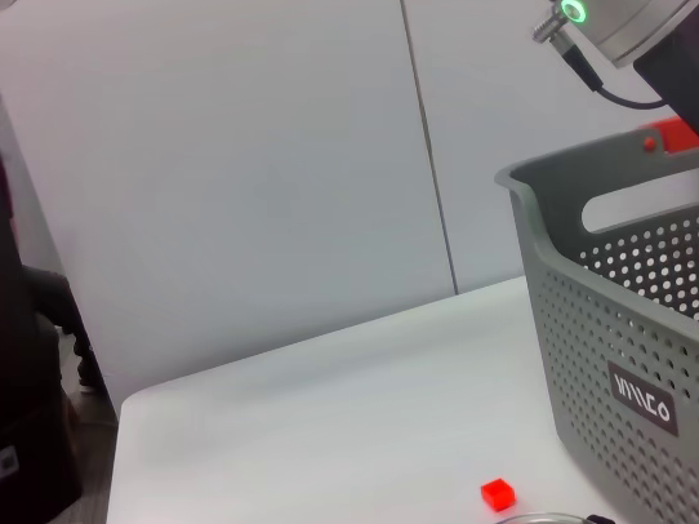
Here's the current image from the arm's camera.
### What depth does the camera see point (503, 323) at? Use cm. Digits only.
78.2

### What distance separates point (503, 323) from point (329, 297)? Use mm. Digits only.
200

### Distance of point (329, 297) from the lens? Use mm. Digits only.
872

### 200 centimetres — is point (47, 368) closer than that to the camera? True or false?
true

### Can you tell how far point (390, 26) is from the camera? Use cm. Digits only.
81.5

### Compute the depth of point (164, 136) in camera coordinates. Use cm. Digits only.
79.9

